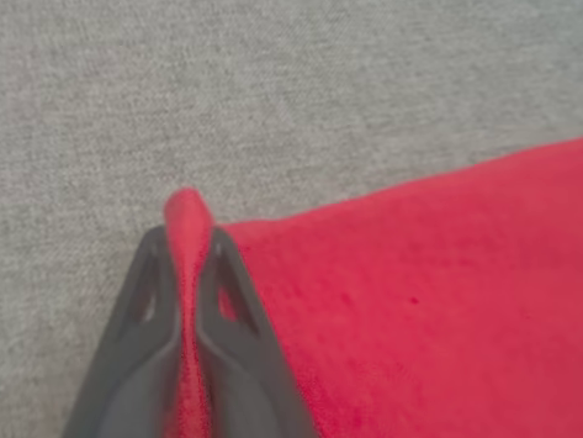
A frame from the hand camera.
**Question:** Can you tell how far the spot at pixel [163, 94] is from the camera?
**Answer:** I'd estimate 0.126 m.

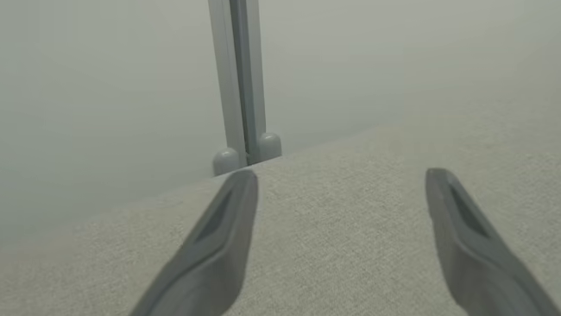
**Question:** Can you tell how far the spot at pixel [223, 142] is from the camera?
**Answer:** I'd estimate 0.649 m.

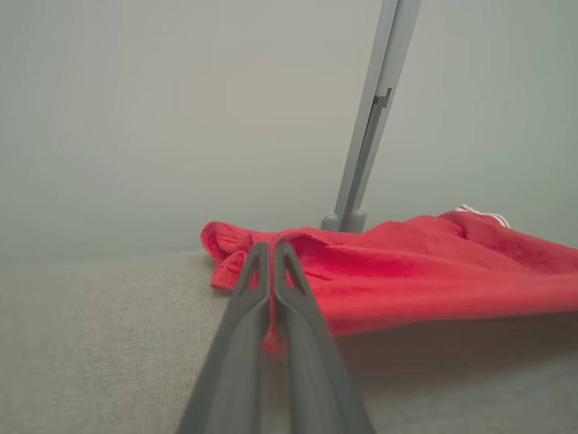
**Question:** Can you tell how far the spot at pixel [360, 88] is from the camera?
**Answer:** I'd estimate 0.549 m.

